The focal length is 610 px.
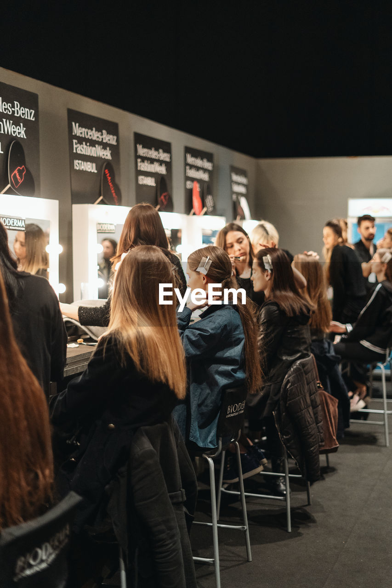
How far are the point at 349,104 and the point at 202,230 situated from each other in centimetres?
269

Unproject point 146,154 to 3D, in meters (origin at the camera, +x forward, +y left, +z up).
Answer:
(4.44, 0.36, 1.01)

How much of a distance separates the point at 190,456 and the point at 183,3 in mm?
4471

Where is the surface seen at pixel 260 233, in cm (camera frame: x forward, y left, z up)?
(430, -45, 42)

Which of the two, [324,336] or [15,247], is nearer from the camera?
[15,247]

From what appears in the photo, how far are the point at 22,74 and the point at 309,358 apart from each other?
91.1 inches

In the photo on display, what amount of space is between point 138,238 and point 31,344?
1.07 meters

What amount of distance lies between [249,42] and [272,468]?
4449 mm

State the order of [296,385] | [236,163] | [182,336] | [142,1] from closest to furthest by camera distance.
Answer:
[182,336] < [296,385] < [142,1] < [236,163]

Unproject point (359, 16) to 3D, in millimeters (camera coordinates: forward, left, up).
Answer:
(6059, -1612, 2741)

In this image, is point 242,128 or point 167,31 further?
point 242,128

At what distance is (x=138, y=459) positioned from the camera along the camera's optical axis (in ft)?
5.60

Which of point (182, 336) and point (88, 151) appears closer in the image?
point (182, 336)

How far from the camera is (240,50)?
6234 mm

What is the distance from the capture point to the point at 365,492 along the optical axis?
3467 millimetres

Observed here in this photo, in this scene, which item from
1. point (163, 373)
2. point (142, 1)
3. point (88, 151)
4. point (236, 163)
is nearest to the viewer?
point (163, 373)

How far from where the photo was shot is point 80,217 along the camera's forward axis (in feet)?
11.9

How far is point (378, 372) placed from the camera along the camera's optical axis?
608 cm

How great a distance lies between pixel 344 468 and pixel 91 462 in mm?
2519

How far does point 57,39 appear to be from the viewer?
3.99 m

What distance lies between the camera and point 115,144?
4.04 metres

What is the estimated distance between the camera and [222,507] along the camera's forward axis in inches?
127

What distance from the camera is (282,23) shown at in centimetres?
614
